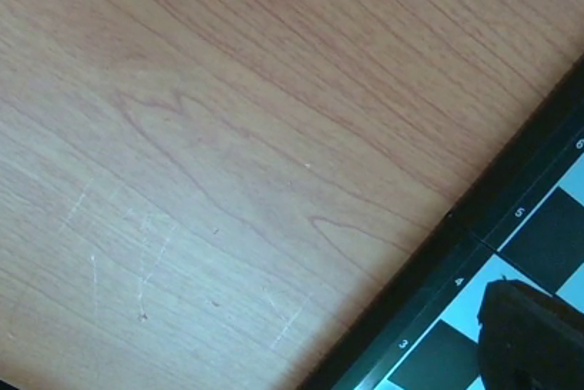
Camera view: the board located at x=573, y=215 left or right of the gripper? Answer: Right.
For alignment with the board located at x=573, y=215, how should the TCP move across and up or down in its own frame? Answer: Right: 0.129 m, down: 0.047 m.
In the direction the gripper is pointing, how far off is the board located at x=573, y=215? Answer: Around 0.097 m.
